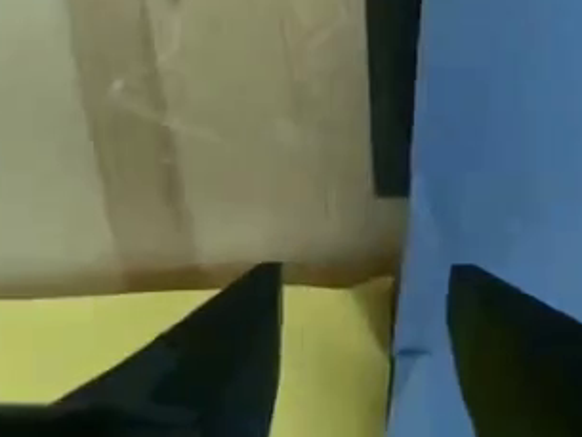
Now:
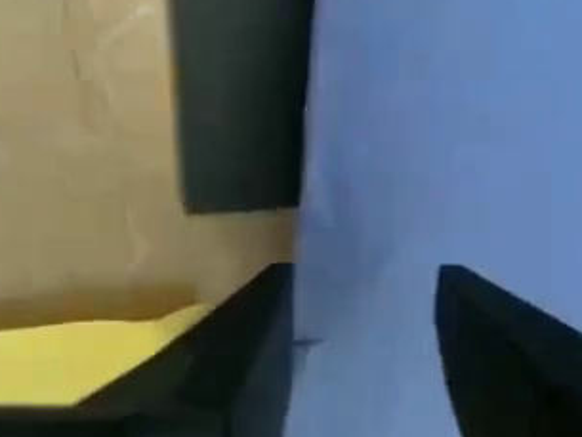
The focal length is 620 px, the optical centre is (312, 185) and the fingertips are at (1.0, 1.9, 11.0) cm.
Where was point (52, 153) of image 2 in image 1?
[268, 144]
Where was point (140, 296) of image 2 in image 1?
[336, 264]
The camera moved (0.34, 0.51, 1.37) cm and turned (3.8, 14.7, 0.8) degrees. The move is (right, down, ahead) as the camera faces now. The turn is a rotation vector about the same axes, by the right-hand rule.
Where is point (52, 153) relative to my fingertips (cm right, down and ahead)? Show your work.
In image 1: (268, 144)
Lens distortion: small
Without the rotation = (268, 144) rotated by (-3.8, -14.7, -0.8) degrees = (101, 186)
Disparity in x = 101 − 52 = 49 px
Pixels from centre = 101 − 312 = -211 px
Depth = (focal length × move right − pixels from centre × move ahead) / disparity = (620 × 0.34 − (-211) × 1.37) / 49 = (210.8 − (-289.07)) / 49 = 499.87 / 49 = 10.2 cm
Right of the camera = (x − centre x) × depth / focal length = (52 − 312) × 10.2 / 620 = -4.3 cm
Down from the camera = (y − centre y) × depth / focal length = (153 − 185) × 10.2 / 620 = -0.5 cm
From the fingertips = (right, down, depth) − fingertips = (-4.3, -0.5, 10.2) − (1.0, 1.9, 11.0) = (-5.3, -2.4, -0.8) cm
Is that point where the fingertips would close? no
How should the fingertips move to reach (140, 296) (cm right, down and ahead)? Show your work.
In image 1: (336, 264)
Lens distortion: small
Without the rotation = (336, 264) rotated by (-3.8, -14.7, -0.8) degrees = (176, 310)
Disparity in x = 176 − 140 = 36 px
Pixels from centre = 176 − 312 = -136 px
Depth = (focal length × move right − pixels from centre × move ahead) / disparity = (620 × 0.34 − (-136) × 1.37) / 36 = (210.8 − (-186.32)) / 36 = 397.12 / 36 = 11.0 cm
Right of the camera = (x − centre x) × depth / focal length = (140 − 312) × 11.0 / 620 = -3.1 cm
Down from the camera = (y − centre y) × depth / focal length = (296 − 185) × 11.0 / 620 = 2.0 cm
From the fingertips = (right, down, depth) − fingertips = (-3.1, 2.0, 11.0) − (1.0, 1.9, 11.0) = (-4.1, 0.1, 0.0) cm
Is that point where the fingertips would close? maybe
